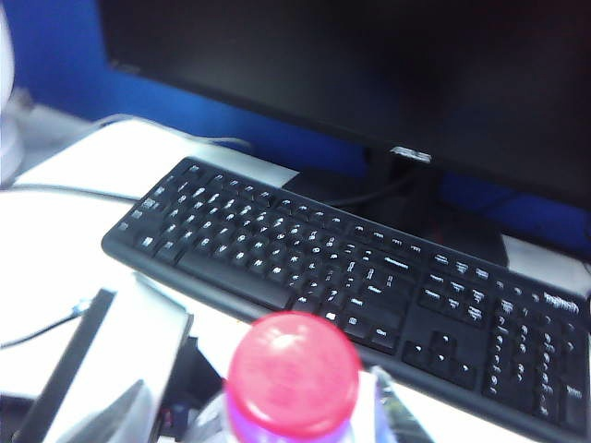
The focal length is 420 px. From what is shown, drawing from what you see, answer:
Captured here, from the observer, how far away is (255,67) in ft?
1.186

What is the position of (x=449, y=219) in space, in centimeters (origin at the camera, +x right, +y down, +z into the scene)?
(17.6, -0.1, 49.7)

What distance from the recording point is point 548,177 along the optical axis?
0.325 meters

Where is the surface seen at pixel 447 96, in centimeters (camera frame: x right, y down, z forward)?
(11.0, -9.2, 31.5)

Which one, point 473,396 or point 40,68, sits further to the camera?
point 40,68

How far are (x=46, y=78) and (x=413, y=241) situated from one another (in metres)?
0.630

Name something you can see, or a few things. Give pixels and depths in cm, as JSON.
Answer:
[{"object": "red cap", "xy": [293, 373], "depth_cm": 8.9}, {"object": "keyboard", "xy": [369, 277], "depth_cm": 39.2}]

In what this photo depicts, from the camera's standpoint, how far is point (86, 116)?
0.689 meters

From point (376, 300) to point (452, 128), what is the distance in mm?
159

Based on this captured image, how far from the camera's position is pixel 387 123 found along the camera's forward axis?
1.136 feet

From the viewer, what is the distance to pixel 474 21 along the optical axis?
278mm

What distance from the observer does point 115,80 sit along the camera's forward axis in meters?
0.621

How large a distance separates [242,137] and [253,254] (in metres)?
0.242

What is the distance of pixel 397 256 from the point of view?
1.349 feet

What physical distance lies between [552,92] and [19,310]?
44.2 centimetres

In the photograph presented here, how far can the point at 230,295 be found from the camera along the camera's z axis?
37.4 centimetres

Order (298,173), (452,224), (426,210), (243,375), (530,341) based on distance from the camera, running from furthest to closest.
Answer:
1. (298,173)
2. (452,224)
3. (426,210)
4. (530,341)
5. (243,375)

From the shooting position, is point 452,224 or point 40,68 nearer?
point 452,224
